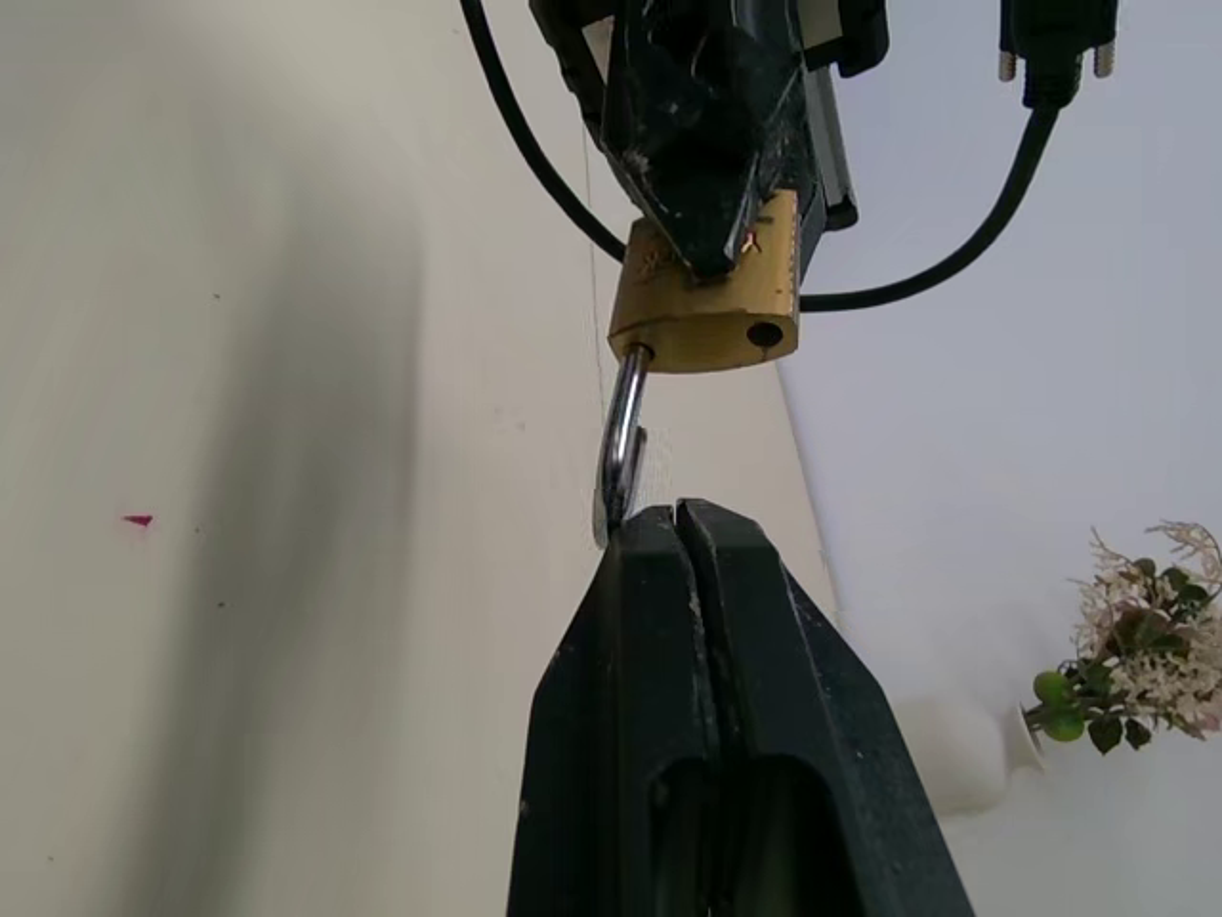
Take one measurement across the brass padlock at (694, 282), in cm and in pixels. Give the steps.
Actual size ~ 2.6 cm
Opposite edges: (620, 284), (799, 280)
Size in the image = sqrt((799 - 620)**2 + (284 - 280)**2) = 179 px
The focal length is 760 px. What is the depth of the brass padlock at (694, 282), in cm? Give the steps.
Distance = focal length * actual size / size in the image = 760 * 2.6 / 179 = 11.0 cm
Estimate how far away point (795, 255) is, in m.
0.109
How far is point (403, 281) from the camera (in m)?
0.343
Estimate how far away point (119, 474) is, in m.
0.201
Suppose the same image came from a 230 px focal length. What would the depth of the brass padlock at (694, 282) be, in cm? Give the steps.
Distance = focal length * actual size / size in the image = 230 * 2.6 / 179 = 3.3 cm
